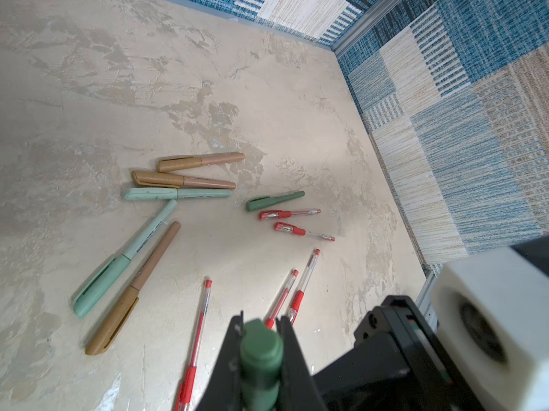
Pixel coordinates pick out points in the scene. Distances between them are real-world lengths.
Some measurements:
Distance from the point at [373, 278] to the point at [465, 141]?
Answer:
0.420m.
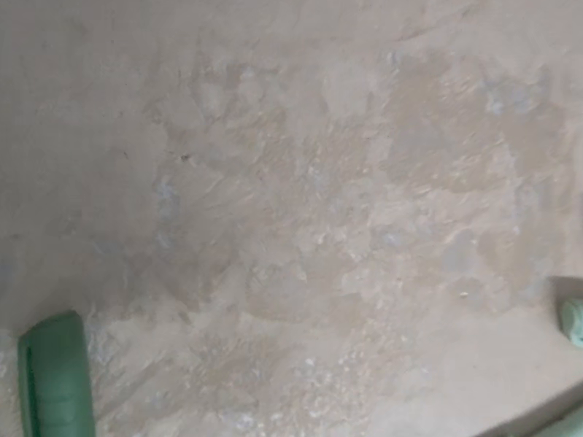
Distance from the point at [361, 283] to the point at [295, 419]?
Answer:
0.047m.
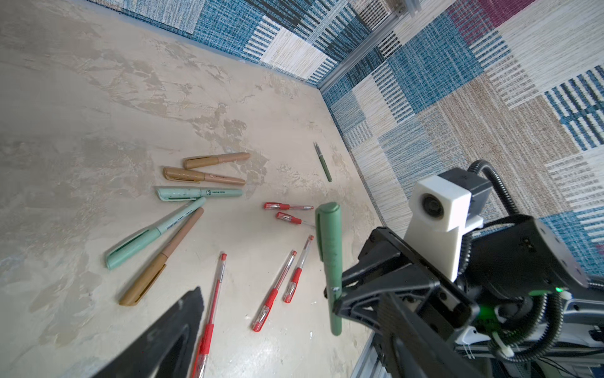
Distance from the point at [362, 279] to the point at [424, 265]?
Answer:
0.056m.
